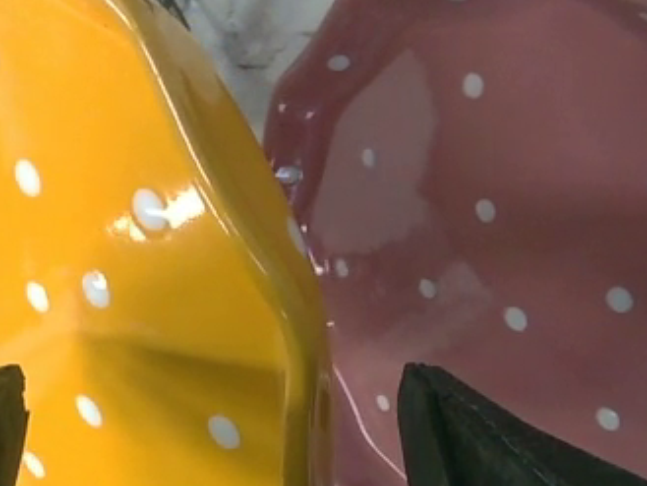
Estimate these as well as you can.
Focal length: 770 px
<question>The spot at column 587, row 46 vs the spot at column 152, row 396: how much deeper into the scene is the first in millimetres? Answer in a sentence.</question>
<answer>Measured from the camera, the spot at column 587, row 46 sits behind the spot at column 152, row 396 by 24 mm.</answer>
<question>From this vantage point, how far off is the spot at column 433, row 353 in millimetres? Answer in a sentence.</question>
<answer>The z-distance from the camera to the spot at column 433, row 353 is 244 mm.</answer>
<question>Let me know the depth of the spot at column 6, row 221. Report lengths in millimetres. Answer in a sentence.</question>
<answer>Along the camera's viewing axis, the spot at column 6, row 221 is 165 mm out.</answer>
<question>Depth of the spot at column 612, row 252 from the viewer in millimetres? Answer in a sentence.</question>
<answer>From where the picture was taken, the spot at column 612, row 252 is about 188 mm away.</answer>
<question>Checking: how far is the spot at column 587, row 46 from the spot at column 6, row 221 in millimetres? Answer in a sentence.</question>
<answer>The straight-line distance between the spot at column 587, row 46 and the spot at column 6, row 221 is 134 mm.</answer>
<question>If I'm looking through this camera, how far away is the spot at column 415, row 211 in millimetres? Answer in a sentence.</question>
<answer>In camera coordinates, the spot at column 415, row 211 has a depth of 235 mm.</answer>
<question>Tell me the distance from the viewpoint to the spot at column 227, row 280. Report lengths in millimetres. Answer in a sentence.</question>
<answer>Relative to the camera, the spot at column 227, row 280 sits at a depth of 129 mm.</answer>
